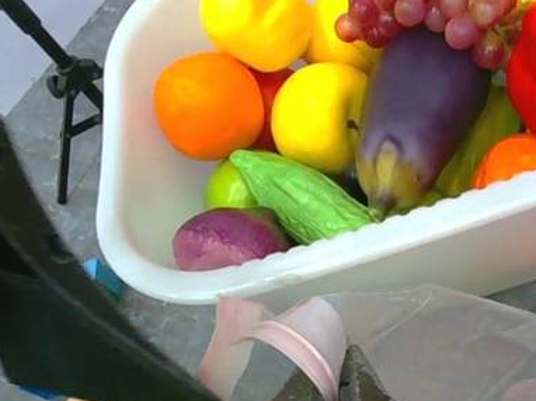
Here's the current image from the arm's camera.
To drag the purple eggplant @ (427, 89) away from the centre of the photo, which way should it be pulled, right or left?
right
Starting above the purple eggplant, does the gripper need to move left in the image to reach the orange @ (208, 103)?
yes
